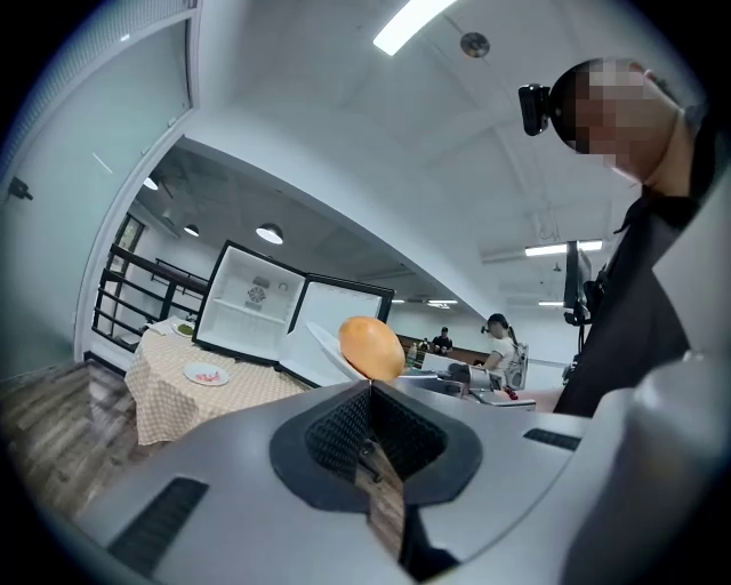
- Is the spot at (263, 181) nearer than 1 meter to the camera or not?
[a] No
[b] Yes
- [a] No
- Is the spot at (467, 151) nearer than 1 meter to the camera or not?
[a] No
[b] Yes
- [a] No
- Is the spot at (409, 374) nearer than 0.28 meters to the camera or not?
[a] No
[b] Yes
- [b] Yes
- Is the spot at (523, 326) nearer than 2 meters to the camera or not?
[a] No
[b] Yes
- [a] No
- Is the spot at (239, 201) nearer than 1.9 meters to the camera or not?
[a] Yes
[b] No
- [b] No
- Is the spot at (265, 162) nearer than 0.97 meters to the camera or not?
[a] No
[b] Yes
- [a] No
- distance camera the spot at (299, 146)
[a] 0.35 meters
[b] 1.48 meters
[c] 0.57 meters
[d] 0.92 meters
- [b] 1.48 meters
